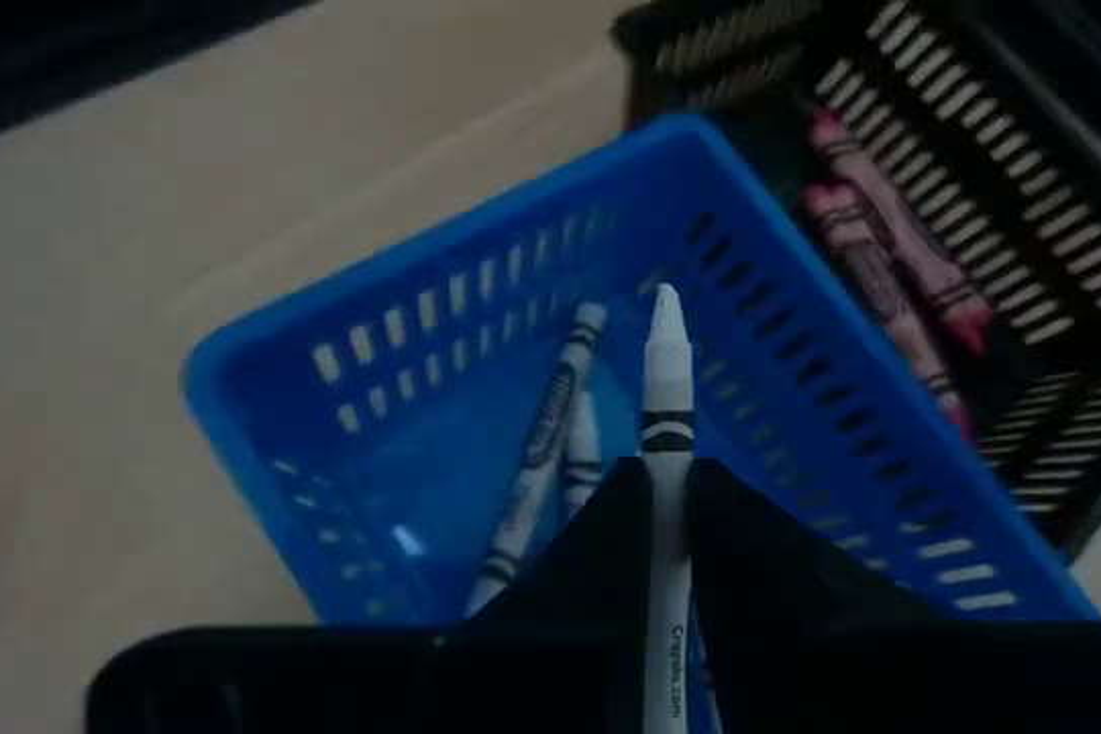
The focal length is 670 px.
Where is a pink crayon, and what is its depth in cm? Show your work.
Pixel: (961, 306)
Endpoints: (814, 126), (986, 338)
Size in pixels = √((986 − 814)² + (338 − 126)²) = 273 px
Real size ≈ 9.1 cm
Depth = focal length × real size ÷ size in pixels = 670 × 9.1 ÷ 273 = 22.3 cm
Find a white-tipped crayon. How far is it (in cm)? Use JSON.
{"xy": [545, 445], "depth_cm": 15.9}
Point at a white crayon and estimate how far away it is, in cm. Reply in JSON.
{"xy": [582, 469], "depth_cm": 16.0}
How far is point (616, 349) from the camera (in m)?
0.18
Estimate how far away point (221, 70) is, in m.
0.18
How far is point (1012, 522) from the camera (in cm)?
13.2
